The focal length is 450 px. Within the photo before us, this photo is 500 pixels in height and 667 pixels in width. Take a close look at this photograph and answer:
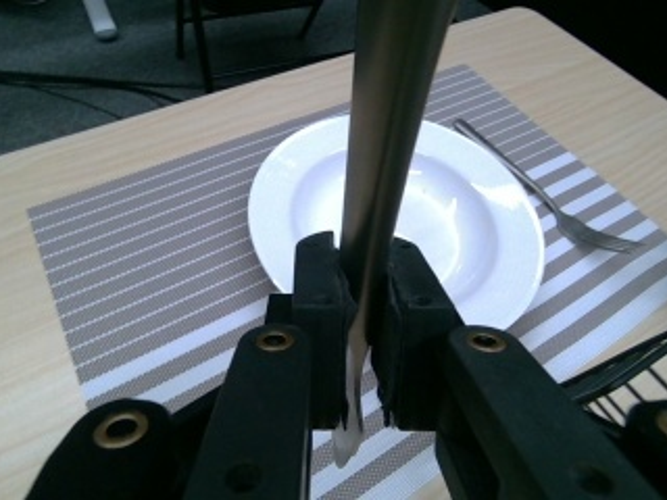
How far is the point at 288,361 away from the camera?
6.7cm

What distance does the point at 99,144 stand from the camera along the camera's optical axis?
0.37 metres

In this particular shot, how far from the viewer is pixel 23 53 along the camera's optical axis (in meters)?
1.38

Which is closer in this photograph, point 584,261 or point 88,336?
point 88,336

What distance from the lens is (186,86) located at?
4.519 feet

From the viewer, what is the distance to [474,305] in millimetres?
299

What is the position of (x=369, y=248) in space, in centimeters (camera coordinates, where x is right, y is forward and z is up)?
(0.7, 8.4, 0.0)

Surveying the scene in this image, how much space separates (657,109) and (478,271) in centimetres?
34.2

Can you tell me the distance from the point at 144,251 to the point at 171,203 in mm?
47

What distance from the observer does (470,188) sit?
14.26 inches

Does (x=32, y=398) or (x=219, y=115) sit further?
(x=219, y=115)

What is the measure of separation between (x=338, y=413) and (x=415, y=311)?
2.4 centimetres

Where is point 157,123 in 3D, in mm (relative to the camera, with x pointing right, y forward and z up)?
(-157, 397, 112)

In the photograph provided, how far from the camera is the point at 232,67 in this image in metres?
1.42

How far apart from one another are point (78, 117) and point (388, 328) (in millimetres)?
1441

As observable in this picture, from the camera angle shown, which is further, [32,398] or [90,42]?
[90,42]

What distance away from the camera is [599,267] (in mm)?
365
